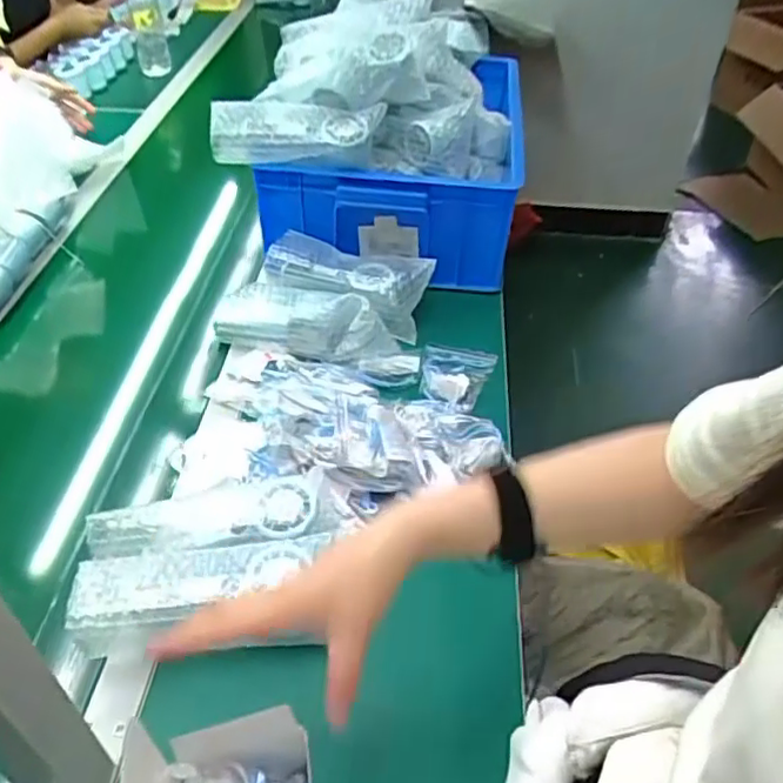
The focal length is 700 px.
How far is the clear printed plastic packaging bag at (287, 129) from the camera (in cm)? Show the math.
Edges: (210, 131), (374, 134)
Real size: about 20.2 cm
Size in the image = sqrt((374 - 210)^2 + (134 - 131)^2) = 164 px
Depth = focal length * real size / size in the image = 700 * 20.2 / 164 = 86.2 cm
